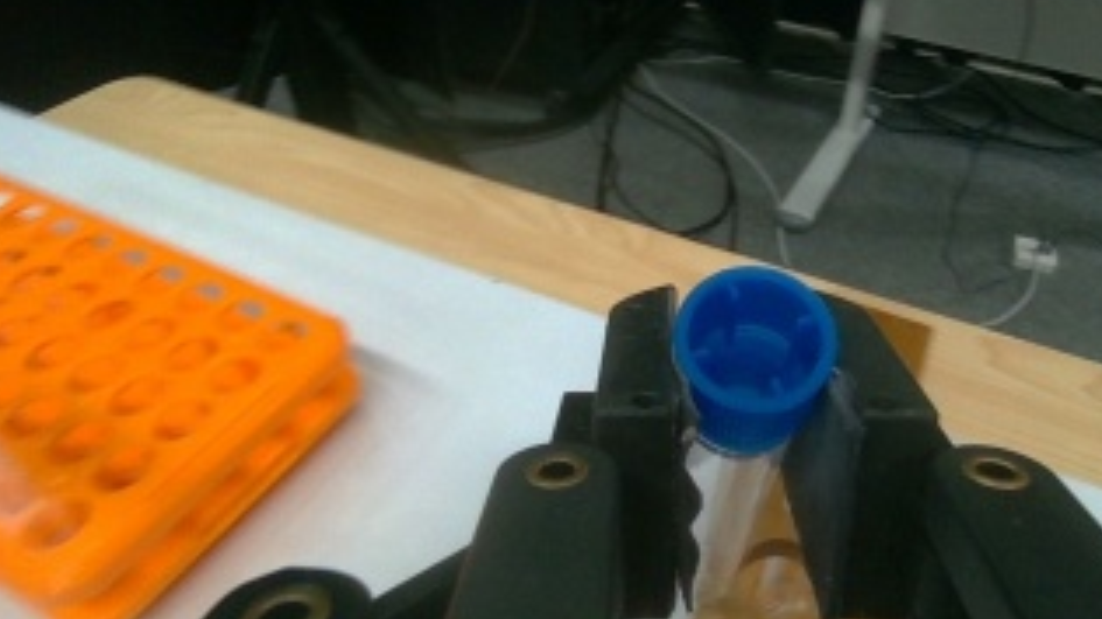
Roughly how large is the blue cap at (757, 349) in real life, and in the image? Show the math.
Actual size ~ 2.0 cm
Edges: (731, 269), (787, 438)
Size in pixels = sqrt((787 - 731)**2 + (438 - 269)**2) = 178 px
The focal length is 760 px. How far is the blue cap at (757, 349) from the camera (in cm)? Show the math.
Distance from the camera = focal length * actual size / size in pixels = 760 * 2.0 / 178 = 8.5 cm
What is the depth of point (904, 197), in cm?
155.2
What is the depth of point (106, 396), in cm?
26.1
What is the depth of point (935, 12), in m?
1.47
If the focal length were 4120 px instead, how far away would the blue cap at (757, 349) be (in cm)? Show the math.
Distance from the camera = focal length * actual size / size in pixels = 4120 * 2.0 / 178 = 46.3 cm
